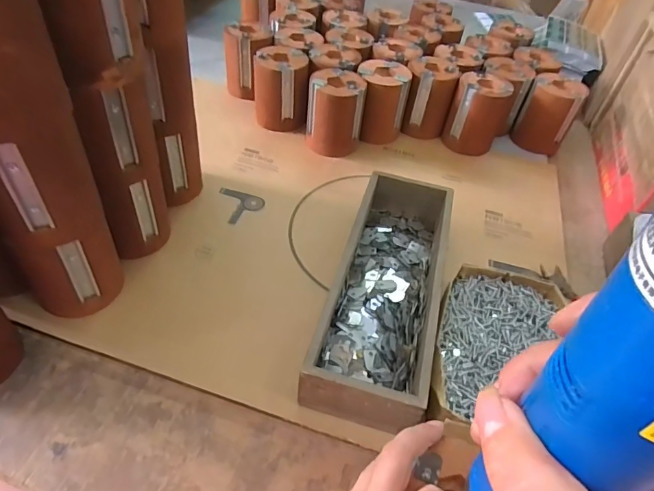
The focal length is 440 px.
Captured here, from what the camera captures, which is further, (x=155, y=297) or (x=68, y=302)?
(x=155, y=297)

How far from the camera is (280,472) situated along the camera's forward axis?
0.360 m

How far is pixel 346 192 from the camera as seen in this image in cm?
58.2

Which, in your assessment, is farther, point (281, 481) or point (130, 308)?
point (130, 308)

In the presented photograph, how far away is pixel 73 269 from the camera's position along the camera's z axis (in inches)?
15.42

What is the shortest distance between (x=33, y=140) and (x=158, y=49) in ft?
0.544

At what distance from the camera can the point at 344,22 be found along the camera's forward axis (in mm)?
743

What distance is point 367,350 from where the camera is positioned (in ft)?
1.329

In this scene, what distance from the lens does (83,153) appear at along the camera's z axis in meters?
0.353

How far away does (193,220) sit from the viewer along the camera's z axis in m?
0.534

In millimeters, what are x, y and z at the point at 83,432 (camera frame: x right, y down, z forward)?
(-206, 159, 370)

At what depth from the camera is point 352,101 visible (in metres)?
0.586

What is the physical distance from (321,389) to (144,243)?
258 mm

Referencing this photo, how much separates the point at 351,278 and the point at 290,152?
10.67 inches

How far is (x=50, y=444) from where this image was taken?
14.20 inches

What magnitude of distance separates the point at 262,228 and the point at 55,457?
11.81 inches

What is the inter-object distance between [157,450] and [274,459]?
0.098m

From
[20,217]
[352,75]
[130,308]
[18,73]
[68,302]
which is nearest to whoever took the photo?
[18,73]

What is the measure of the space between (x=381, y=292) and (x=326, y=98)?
0.280 metres

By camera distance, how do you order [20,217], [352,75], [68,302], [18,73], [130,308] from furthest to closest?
[352,75]
[130,308]
[68,302]
[20,217]
[18,73]

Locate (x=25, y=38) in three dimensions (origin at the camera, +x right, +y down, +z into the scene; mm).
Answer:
(-183, -125, 265)

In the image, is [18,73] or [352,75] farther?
[352,75]

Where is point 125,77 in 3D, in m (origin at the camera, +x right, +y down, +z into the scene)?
(-0.163, -0.135, 0.352)
